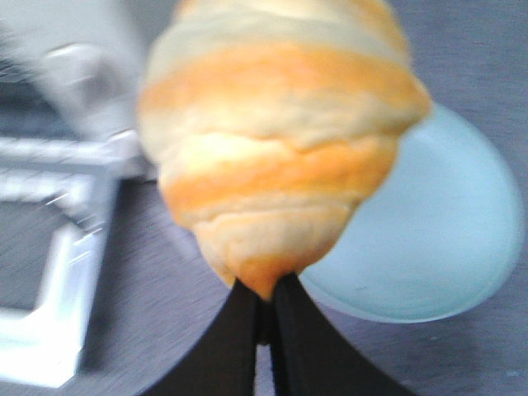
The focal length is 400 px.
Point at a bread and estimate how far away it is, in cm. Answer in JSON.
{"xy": [275, 140], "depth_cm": 9.8}
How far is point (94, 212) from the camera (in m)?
0.312
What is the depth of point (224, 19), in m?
0.111
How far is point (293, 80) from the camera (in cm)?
10.0
